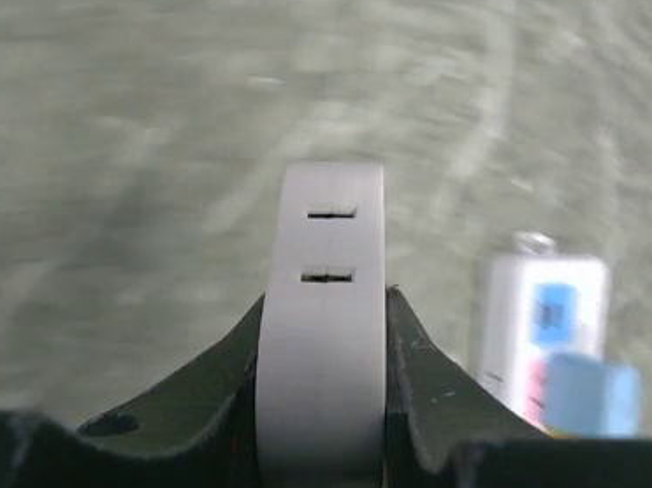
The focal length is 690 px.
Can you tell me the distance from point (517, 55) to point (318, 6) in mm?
137

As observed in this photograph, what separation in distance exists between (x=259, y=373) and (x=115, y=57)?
0.644 feet

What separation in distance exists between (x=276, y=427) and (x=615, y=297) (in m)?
0.438

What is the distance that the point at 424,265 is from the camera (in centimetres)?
35.6

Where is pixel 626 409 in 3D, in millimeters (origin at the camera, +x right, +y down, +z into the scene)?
(156, 86, 350)

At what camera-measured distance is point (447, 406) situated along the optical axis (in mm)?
83

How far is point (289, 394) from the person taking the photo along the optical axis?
0.091m

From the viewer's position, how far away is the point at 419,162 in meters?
0.347

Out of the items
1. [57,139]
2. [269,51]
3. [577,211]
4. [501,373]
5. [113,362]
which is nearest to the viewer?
[57,139]

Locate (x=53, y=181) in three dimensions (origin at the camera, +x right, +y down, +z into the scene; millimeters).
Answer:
(-96, -22, 249)

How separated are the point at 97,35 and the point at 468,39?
7.63 inches

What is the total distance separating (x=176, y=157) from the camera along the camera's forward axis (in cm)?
27.4

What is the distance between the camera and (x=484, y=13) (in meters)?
0.362

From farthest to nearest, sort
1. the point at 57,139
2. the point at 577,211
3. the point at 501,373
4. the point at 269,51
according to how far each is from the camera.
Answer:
the point at 577,211 > the point at 501,373 > the point at 269,51 > the point at 57,139

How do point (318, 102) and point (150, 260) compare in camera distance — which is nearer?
point (150, 260)

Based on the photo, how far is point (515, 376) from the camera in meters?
0.364

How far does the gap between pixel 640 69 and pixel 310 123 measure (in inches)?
10.84

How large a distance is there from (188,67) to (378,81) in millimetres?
97

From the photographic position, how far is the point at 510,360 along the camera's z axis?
1.197 ft

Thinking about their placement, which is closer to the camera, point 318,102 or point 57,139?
point 57,139

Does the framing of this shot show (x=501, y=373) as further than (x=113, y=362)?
Yes

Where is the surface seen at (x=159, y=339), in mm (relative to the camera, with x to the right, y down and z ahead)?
(-66, 38, 279)

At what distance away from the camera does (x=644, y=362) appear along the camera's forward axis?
19.37 inches
